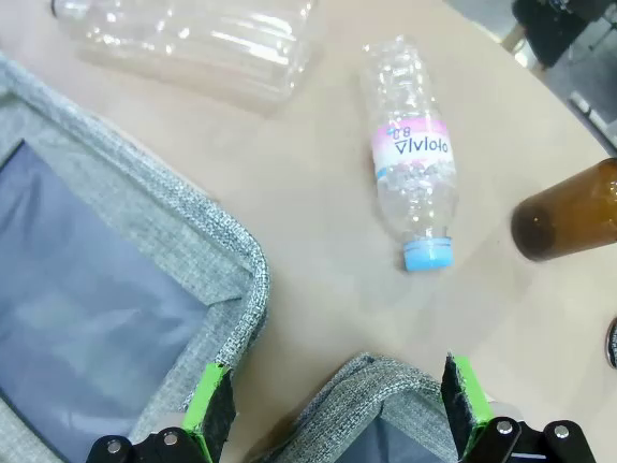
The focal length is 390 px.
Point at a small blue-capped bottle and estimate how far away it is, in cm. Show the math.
Location: (412, 161)
Edges: (372, 159), (451, 148)
Span in the image = √((451 − 372)² + (159 − 148)²) = 80 px
Real span ≈ 5.2 cm
Distance from the camera = focal length × real span / span in the image = 390 × 5.2 / 80 = 25.4 cm
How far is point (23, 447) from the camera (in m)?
0.20
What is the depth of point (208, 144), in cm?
26.6
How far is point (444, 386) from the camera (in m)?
0.14
